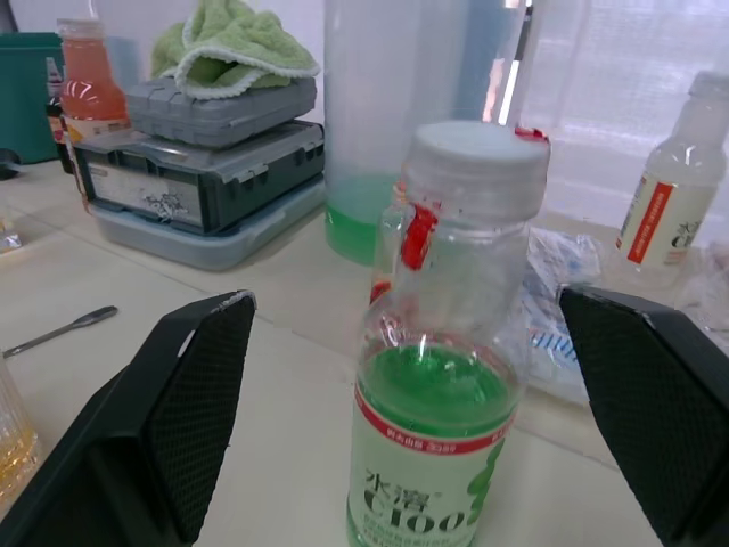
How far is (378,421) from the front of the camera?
0.488ft

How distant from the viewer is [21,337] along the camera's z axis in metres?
0.314

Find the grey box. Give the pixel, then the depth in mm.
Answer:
(205, 153), 424 mm

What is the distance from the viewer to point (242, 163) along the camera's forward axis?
41.2 centimetres

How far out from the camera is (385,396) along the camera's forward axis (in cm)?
14.4

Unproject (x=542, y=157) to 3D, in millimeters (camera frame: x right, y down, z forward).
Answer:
(43, -28, 109)

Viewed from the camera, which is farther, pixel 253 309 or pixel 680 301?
pixel 680 301

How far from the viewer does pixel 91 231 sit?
46.7 centimetres

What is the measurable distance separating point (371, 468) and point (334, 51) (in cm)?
33.5

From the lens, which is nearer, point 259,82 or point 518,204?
point 518,204

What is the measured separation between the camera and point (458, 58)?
318 millimetres

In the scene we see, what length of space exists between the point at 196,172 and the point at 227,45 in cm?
12.3

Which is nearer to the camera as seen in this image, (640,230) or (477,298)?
(477,298)

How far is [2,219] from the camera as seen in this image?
16.16 inches

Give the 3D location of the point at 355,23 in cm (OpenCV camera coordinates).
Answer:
(-0.7, -19.0, 34.2)

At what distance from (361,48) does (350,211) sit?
0.138 meters

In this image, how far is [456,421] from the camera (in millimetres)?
136

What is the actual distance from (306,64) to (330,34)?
11.1 centimetres
